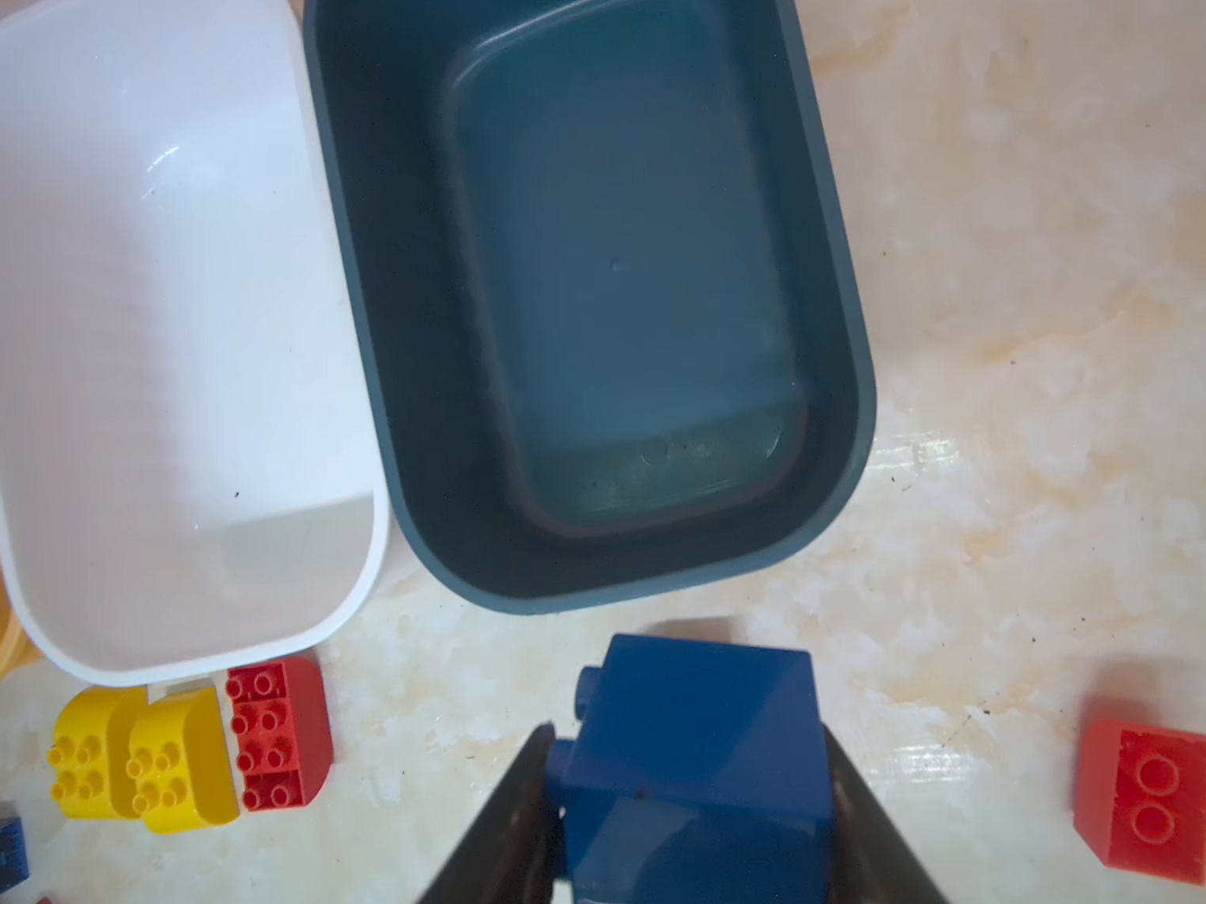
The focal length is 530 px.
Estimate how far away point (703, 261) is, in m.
0.227
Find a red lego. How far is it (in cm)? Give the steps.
Position in the image: (1144, 789)
Endpoints: (1136, 872), (1151, 727)
Size in the image = √((1151 - 1136)² + (872 - 727)²) = 146 px
Physical size ≈ 4.8 cm
Depth = focal length · physical size / size in the image = 530 · 4.8 / 146 = 17.4 cm
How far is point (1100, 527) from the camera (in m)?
0.207
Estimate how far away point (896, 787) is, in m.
0.219
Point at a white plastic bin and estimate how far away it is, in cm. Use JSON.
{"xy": [168, 379], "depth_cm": 26.4}
